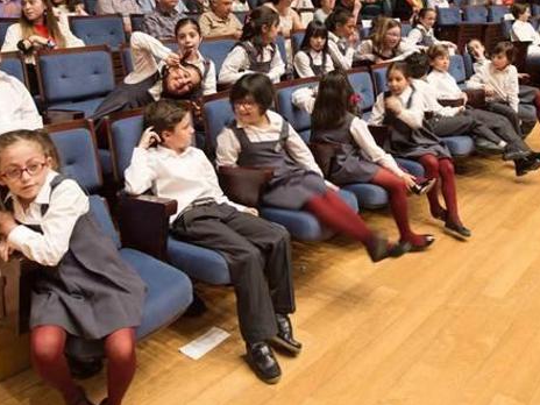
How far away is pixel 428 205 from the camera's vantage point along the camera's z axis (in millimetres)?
2381

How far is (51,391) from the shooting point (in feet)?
4.52

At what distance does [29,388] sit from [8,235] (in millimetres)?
396

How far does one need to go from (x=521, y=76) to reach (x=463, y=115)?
2.84 ft

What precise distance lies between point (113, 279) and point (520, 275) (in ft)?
4.05

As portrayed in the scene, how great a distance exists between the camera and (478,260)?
197cm

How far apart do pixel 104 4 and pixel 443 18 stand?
88.8 inches

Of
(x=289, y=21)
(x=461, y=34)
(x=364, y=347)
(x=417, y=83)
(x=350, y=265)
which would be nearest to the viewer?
(x=364, y=347)

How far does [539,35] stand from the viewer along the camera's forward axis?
13.5 feet

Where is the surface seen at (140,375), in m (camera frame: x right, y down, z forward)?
(-0.29, 0.39, 1.43)

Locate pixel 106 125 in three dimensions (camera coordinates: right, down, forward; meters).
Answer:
(-0.43, -0.21, 1.67)

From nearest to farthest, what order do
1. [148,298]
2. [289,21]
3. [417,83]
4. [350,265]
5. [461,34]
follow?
[148,298] < [350,265] < [417,83] < [289,21] < [461,34]

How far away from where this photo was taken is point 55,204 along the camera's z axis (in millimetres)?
1219

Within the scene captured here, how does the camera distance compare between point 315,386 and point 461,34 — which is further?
point 461,34

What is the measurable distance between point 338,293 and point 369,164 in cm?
43

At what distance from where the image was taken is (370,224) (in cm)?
225

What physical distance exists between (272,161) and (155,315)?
25.1 inches

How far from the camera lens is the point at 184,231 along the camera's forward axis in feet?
4.91

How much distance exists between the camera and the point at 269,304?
1.44m

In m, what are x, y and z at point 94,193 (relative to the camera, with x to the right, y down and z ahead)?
(-0.46, -0.02, 1.68)

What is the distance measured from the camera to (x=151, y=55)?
2.11 m

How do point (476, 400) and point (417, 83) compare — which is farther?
point (417, 83)

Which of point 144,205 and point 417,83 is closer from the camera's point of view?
point 144,205
